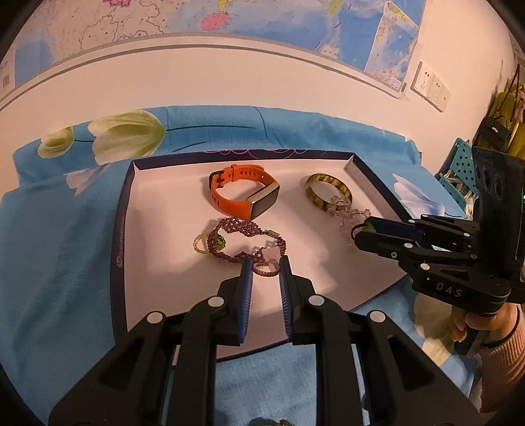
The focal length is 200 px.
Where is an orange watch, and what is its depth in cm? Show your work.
Location: (261, 200)
Edges: (211, 192), (278, 192)
Apparent size = 278 - 211 = 67 px
True size ≈ 6.3 cm
Depth = focal length * true size / apparent size = 200 * 6.3 / 67 = 18.8 cm
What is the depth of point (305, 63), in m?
0.252
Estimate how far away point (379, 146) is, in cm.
40.5
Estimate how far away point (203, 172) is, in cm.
21.1
